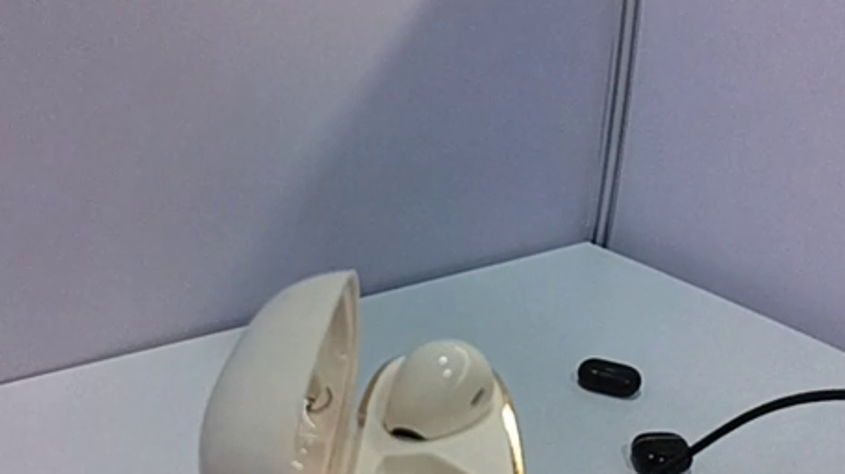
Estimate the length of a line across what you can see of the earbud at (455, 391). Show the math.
Actual size ≈ 1.5 cm
Endpoints: (392, 386), (494, 395)
Apparent size = √((494 − 392)² + (395 − 386)²) = 102 px
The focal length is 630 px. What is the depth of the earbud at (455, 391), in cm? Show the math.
Distance from the camera = focal length × actual size / apparent size = 630 × 1.5 / 102 = 9.3 cm
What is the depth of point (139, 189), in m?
0.580
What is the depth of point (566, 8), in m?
0.865
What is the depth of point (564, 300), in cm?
82.8
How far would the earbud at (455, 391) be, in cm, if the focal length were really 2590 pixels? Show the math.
Distance from the camera = focal length × actual size / apparent size = 2590 × 1.5 / 102 = 38.1 cm
